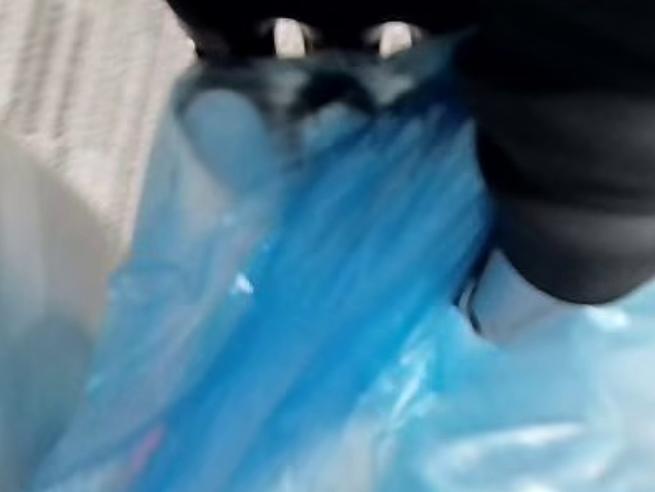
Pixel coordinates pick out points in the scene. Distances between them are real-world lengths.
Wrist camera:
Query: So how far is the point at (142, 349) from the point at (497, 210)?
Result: about 8.4 cm
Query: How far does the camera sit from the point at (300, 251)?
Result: about 9.1 cm
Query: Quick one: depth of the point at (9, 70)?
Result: about 50.0 cm
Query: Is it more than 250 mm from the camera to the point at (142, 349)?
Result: no
